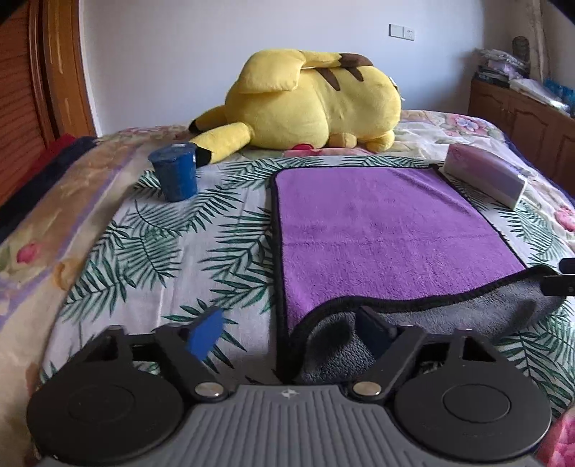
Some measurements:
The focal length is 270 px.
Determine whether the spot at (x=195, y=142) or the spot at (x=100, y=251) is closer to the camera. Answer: the spot at (x=100, y=251)
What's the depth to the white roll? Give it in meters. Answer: not in view
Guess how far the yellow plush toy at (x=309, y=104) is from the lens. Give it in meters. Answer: 0.478 m
